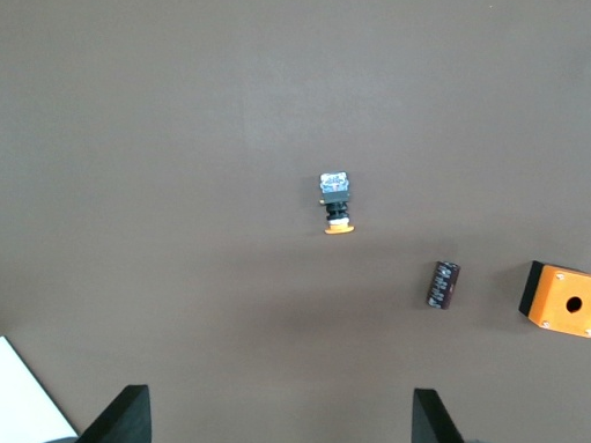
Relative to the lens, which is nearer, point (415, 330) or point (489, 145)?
point (489, 145)

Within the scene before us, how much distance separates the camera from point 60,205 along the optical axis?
24.97 inches

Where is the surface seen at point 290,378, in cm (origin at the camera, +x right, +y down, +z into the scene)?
(-0.7, 23.1, 64.9)

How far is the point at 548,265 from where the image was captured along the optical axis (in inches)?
22.58

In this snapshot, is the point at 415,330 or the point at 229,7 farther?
the point at 415,330

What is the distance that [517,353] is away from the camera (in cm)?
62.3

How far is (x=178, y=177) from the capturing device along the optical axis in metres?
0.619

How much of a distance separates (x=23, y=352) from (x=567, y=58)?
86.1cm

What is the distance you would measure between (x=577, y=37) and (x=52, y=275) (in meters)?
0.781

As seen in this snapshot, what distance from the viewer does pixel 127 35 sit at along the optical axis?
0.597 metres

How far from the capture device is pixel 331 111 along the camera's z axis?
1.950 feet

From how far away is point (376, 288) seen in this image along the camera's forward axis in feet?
2.045

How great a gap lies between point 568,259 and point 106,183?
64.7 centimetres

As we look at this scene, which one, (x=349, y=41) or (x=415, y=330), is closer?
(x=349, y=41)

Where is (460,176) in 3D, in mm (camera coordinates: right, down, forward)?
(223, -61, 595)

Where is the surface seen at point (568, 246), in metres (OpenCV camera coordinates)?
(0.377, 0.035, 0.598)

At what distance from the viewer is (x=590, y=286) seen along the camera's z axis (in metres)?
0.544

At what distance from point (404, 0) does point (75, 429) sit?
771 mm

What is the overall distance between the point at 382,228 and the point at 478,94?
8.49 inches

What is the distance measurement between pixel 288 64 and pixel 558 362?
56.5 cm

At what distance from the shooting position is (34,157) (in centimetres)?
62.7
